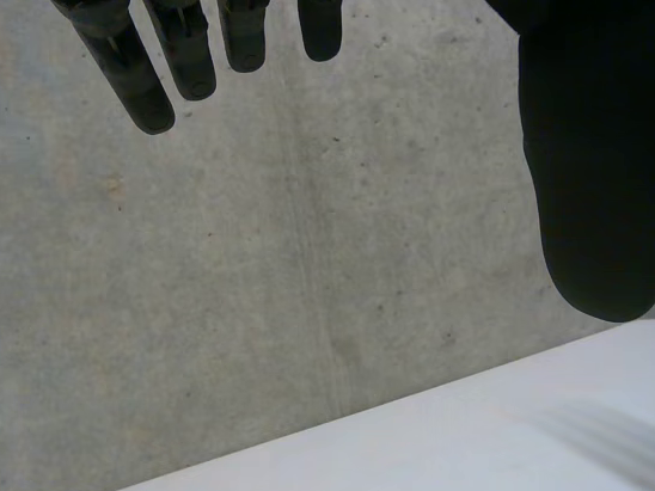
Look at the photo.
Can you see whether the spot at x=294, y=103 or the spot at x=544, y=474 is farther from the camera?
The spot at x=294, y=103.
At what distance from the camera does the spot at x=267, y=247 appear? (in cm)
69.7 cm.
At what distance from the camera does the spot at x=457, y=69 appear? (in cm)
77.7 cm.
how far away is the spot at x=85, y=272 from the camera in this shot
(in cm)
62.9 cm.
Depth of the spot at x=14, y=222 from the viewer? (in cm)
60.3 cm.
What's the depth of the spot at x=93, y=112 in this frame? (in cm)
62.4 cm.
